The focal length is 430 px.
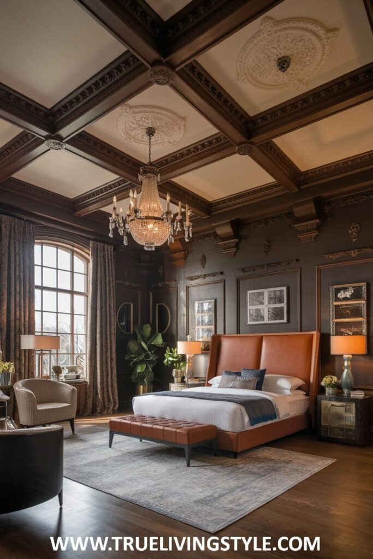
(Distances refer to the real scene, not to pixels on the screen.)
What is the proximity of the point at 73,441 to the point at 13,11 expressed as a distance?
4.76 metres

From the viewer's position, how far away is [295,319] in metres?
6.79

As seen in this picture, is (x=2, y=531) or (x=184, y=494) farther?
(x=184, y=494)

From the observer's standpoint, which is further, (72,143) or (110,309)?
(110,309)

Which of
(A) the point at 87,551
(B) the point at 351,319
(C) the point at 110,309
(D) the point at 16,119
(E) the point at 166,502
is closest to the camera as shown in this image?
(A) the point at 87,551

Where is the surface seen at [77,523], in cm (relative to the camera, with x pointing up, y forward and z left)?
(-174, 304, 78)

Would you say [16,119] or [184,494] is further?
[16,119]

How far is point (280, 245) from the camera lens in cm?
709

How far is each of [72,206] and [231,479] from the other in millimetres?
5167

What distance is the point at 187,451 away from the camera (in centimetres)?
439

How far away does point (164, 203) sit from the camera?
7.46 meters

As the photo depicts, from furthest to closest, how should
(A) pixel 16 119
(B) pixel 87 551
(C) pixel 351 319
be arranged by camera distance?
(C) pixel 351 319, (A) pixel 16 119, (B) pixel 87 551

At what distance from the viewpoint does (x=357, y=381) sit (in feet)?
19.6

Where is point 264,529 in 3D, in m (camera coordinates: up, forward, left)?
(-1.72, 2.92, -0.54)

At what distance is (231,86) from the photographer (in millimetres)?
4137

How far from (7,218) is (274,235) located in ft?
14.1

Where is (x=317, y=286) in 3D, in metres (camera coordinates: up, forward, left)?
(-0.10, 6.55, -2.01)

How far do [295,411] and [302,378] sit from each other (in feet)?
2.08

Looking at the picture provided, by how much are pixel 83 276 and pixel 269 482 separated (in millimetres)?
5485

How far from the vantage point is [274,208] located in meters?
6.84

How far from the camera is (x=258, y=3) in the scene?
2955 millimetres

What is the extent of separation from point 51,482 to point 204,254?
18.2 ft

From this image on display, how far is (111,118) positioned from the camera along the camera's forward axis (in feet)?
15.4
